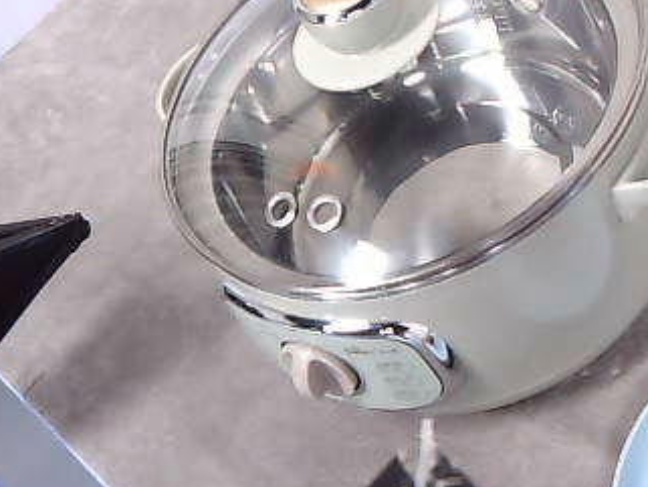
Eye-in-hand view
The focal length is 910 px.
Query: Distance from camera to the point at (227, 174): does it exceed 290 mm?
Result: Yes
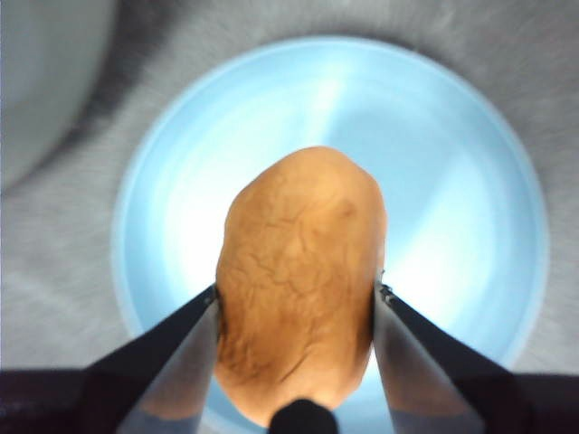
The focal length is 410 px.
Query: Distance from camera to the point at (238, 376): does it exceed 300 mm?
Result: No
